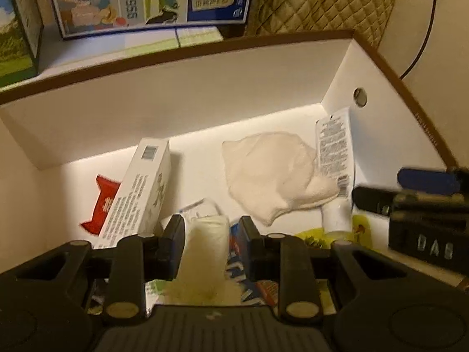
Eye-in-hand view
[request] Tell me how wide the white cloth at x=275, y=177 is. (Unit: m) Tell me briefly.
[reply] Best guess: 0.085 metres.
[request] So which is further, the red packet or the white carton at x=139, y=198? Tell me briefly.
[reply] The red packet is more distant.
